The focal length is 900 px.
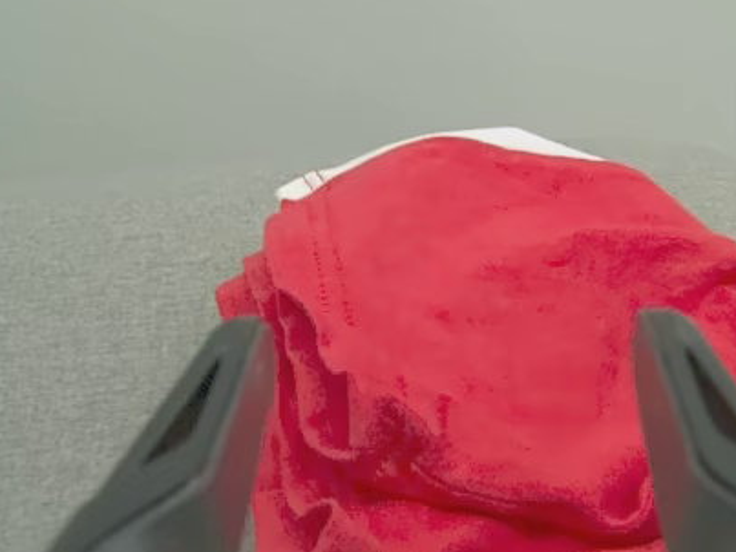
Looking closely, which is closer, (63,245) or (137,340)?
(137,340)

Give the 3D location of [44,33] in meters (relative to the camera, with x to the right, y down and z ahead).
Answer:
(-0.216, -0.163, 0.621)

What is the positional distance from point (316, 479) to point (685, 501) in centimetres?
10.5

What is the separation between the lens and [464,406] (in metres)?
0.191

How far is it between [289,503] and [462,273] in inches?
3.19

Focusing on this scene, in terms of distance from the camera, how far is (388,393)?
175mm

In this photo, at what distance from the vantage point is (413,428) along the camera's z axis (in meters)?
0.174

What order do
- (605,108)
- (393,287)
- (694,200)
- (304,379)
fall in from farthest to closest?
(605,108) > (694,200) > (393,287) > (304,379)

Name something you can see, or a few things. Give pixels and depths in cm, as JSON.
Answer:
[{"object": "garment", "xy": [495, 399], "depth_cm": 19.8}]

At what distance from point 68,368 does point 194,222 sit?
9.4cm

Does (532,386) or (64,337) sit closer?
(532,386)

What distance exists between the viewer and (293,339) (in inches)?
7.93

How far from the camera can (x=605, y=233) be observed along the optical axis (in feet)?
0.837

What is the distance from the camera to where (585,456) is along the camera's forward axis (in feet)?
0.624

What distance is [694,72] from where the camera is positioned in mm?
715

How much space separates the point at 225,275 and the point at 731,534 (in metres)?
0.247

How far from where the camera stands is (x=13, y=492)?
0.753 ft

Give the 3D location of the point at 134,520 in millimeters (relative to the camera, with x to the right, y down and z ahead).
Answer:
(-20, 21, 80)
